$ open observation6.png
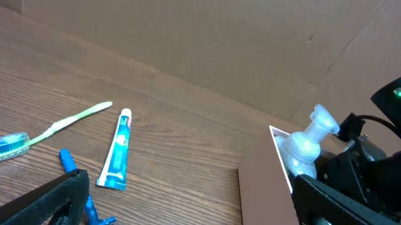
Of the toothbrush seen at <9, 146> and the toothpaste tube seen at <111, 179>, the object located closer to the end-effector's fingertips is the toothpaste tube.
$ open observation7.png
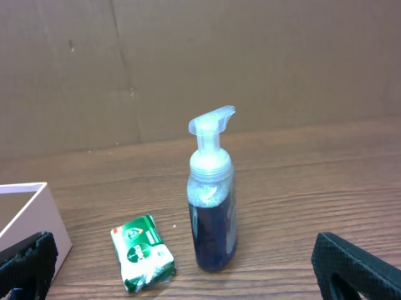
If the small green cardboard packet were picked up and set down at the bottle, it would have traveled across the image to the right.
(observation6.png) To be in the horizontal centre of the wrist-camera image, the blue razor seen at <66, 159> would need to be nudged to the right.
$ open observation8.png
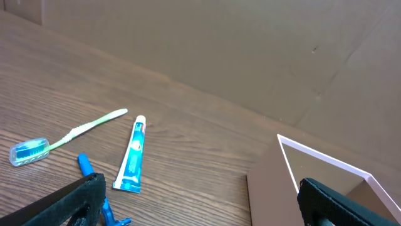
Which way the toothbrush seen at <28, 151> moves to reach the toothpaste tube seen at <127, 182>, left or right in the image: right.
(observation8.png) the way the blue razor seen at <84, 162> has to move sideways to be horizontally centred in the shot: right.
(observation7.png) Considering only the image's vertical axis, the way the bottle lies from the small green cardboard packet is up.
